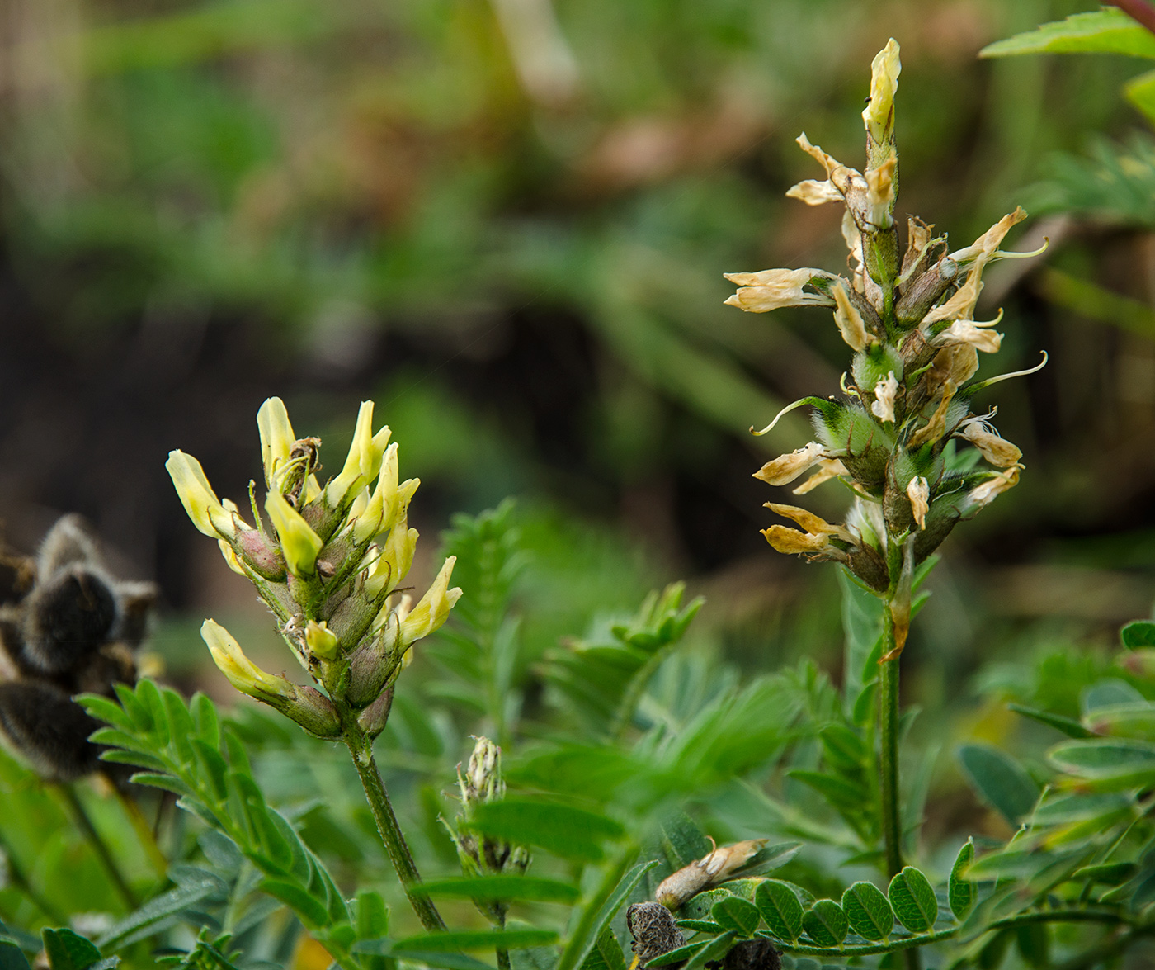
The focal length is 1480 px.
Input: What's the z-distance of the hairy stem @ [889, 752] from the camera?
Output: ~15.8cm
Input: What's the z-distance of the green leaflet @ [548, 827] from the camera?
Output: ~13.2cm
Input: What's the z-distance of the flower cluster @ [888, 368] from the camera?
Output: ~15.0cm
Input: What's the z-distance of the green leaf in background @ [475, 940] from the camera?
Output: ~14.0cm
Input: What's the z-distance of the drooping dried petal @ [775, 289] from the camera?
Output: ~15.6cm
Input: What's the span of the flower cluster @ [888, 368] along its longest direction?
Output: ~5.6cm
